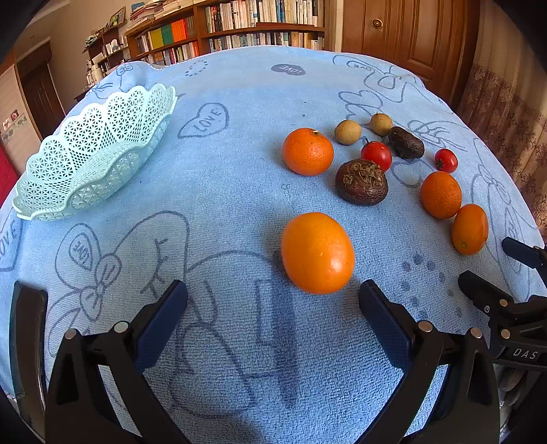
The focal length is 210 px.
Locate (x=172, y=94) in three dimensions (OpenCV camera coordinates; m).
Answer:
(-0.103, -0.135, 0.171)

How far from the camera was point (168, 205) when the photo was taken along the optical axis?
0.15 meters

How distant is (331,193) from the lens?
15.0 cm

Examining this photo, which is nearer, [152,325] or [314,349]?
[152,325]

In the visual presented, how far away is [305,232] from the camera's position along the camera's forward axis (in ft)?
0.32

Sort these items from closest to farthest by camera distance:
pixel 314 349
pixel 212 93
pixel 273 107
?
1. pixel 314 349
2. pixel 273 107
3. pixel 212 93

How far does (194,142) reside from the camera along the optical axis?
0.19 metres

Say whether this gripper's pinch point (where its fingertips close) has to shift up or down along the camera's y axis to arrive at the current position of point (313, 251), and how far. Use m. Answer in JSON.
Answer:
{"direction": "up", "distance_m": 0.022}

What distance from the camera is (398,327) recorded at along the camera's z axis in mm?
63

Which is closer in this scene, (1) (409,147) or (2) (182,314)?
(2) (182,314)

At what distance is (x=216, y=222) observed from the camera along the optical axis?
13.7cm

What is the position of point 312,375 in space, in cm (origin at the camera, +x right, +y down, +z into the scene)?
(2.0, 7.3, 8.0)

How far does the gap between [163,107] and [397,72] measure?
0.53 m

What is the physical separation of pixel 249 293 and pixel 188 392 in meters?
0.07

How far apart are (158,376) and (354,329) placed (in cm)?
10.8

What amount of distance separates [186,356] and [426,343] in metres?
0.11

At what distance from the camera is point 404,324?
0.06 meters

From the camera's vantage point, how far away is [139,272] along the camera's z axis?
11.5 cm

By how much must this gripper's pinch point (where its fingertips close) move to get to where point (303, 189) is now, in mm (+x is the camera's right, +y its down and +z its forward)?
(24, -60, 21)

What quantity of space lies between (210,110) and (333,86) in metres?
0.19

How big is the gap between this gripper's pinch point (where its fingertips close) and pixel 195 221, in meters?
0.06

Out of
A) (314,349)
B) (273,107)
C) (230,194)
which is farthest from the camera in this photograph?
(273,107)

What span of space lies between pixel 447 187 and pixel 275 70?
13.91 inches

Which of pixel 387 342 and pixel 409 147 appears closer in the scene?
pixel 387 342

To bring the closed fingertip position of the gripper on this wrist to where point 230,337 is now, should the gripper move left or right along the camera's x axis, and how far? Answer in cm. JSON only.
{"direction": "left", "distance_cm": 2.0}

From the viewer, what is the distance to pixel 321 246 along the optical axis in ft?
0.30

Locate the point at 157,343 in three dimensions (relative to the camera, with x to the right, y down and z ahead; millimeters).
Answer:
(-48, 51, 69)
